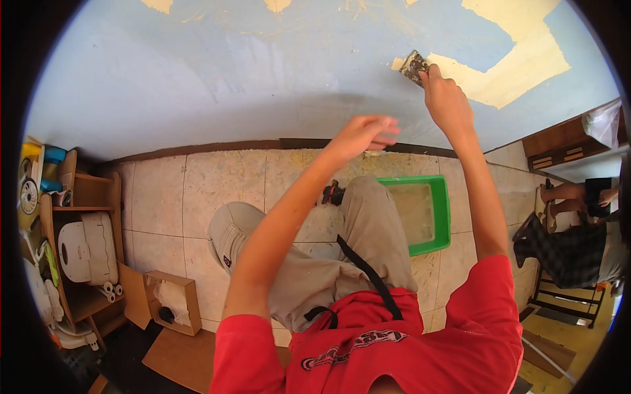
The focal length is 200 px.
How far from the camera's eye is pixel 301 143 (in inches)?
29.76

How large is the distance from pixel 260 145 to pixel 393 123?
21.52 inches

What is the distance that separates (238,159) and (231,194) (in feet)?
0.486

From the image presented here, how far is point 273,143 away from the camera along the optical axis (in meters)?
0.738

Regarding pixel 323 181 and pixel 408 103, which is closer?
pixel 323 181

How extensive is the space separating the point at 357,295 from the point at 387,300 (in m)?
0.072

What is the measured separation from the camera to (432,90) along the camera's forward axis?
26.4 centimetres

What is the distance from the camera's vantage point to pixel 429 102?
0.917 feet

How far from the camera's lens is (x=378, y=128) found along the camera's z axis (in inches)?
12.96

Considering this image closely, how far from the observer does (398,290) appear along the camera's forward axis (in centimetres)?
43.0

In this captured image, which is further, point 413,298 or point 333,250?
point 333,250

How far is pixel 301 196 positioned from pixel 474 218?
0.313 m

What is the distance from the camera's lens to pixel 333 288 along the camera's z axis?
1.526 ft

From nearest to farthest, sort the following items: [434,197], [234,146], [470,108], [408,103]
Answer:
[470,108] < [408,103] < [234,146] < [434,197]

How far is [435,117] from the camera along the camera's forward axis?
283 millimetres

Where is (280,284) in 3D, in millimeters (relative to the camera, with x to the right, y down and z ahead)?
(-97, 179, 387)

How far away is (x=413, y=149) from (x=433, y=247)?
17.41 inches

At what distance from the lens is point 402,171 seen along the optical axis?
86.0 centimetres

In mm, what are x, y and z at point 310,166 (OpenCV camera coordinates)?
(-25, -51, 319)

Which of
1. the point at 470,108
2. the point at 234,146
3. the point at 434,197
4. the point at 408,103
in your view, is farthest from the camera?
the point at 434,197

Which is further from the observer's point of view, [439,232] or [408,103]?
[439,232]

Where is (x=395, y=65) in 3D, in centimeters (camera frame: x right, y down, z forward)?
(13.2, -25.6, 30.9)

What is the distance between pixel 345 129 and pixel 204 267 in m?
0.815
